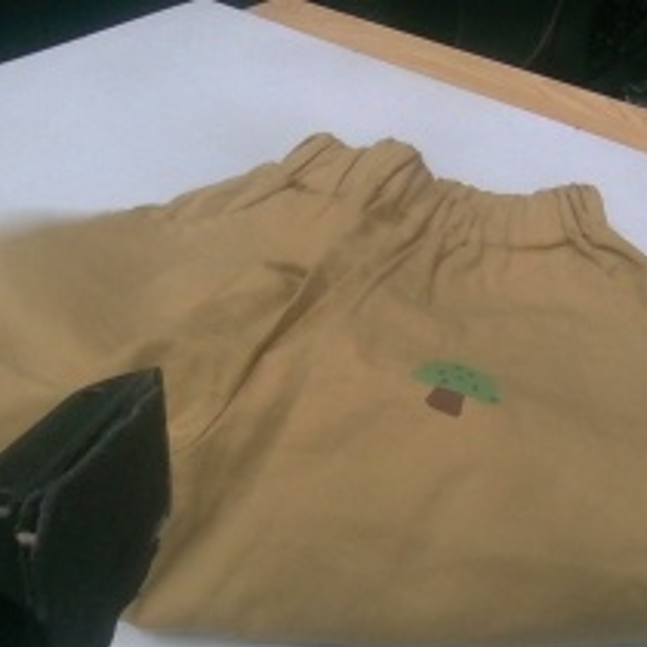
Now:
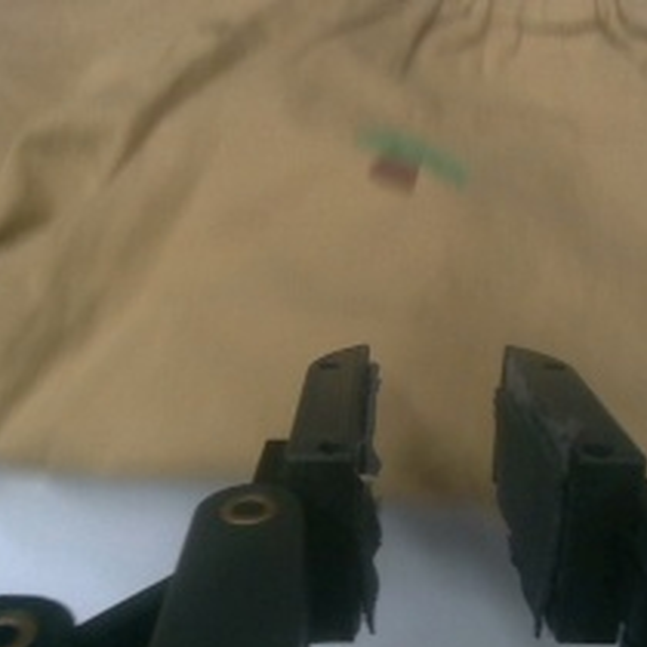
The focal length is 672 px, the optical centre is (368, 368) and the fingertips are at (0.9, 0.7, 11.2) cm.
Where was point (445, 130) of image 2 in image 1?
[471, 345]
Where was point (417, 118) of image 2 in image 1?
[449, 340]
